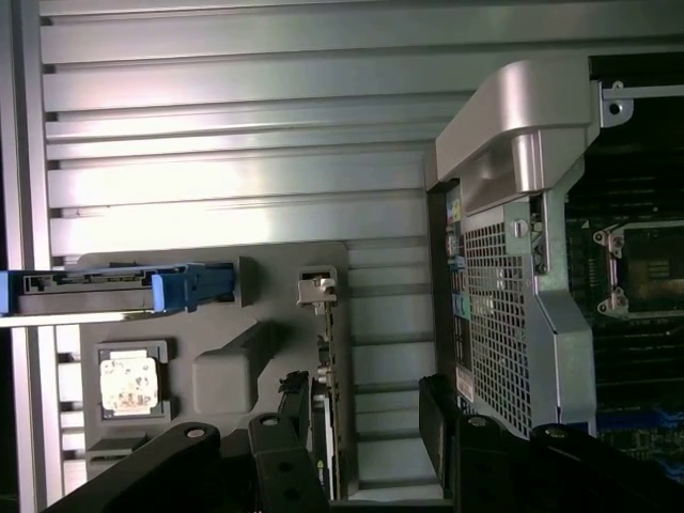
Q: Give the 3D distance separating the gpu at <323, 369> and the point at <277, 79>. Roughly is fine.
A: 237 mm
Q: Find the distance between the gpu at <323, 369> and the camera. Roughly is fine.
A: 269 mm
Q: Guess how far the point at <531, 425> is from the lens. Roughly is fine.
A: 204 mm
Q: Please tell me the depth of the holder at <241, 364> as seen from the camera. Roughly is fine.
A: 200 mm
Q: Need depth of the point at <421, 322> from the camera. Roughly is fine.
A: 347 mm
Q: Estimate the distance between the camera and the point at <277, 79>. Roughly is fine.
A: 347 mm
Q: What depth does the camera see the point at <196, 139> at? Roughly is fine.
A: 347 mm
